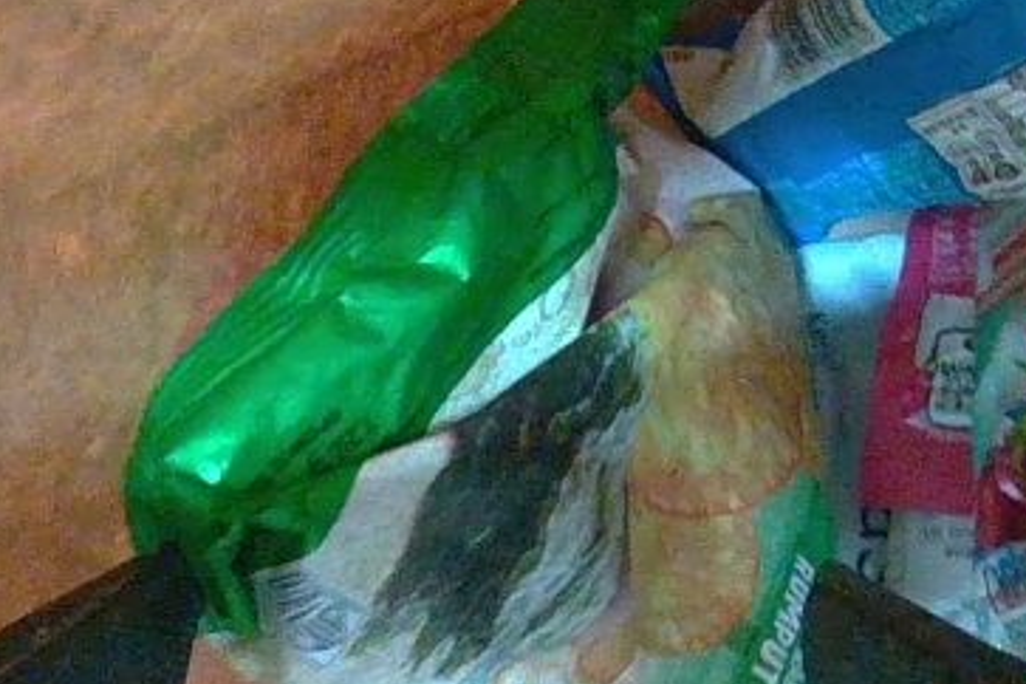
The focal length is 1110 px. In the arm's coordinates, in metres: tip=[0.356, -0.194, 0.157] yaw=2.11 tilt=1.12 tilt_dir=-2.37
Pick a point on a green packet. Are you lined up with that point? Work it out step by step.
Green packet: pixel (479, 470)
Going straight down, the gripper lands at: (501, 585)
Error right in the image ≈ 0.000 m
Error up in the image ≈ 0.015 m
Image right, in the arm's axes = (cos(yaw), sin(yaw)) = (cos(2.11), sin(2.11)) = (-0.513, 0.858)
Image up, in the arm's axes = (-sin(yaw), cos(yaw)) = (-0.858, -0.513)
Move = error right × image right + error up × image up = 0.000 × (-0.513, 0.858) + 0.015 × (-0.858, -0.513) = (-0.013, -0.008) m
Goal = tip + move = (0.356, -0.194) + (-0.013, -0.008) = (0.343, -0.202) m
Distance to move = √((-0.013)² + (-0.008)²) = 0.015 m
Lined up (within 0.02 m)? 0.015 < 0.02, so yes
